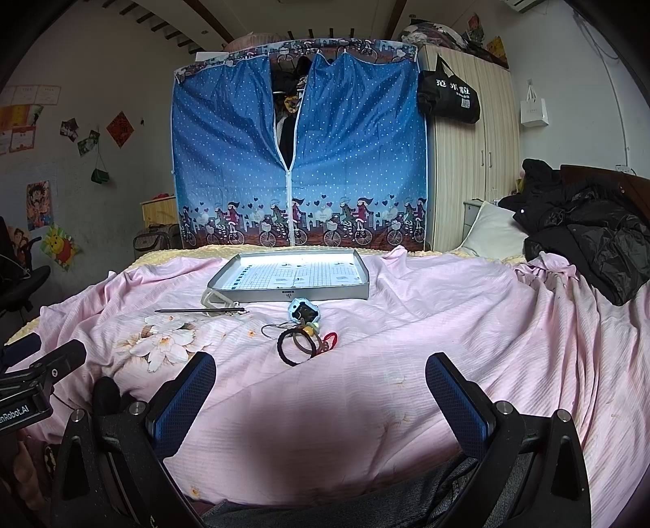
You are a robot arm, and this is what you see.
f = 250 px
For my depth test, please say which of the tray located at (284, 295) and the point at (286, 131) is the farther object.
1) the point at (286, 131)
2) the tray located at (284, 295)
1

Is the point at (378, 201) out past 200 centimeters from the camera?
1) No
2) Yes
1

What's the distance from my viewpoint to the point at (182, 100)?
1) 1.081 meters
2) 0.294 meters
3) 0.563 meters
1

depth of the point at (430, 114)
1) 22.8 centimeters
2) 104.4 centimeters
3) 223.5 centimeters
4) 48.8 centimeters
2

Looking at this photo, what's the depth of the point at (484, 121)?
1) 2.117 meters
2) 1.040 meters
2

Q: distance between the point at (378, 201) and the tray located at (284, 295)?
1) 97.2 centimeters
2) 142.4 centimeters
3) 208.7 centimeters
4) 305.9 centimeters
1

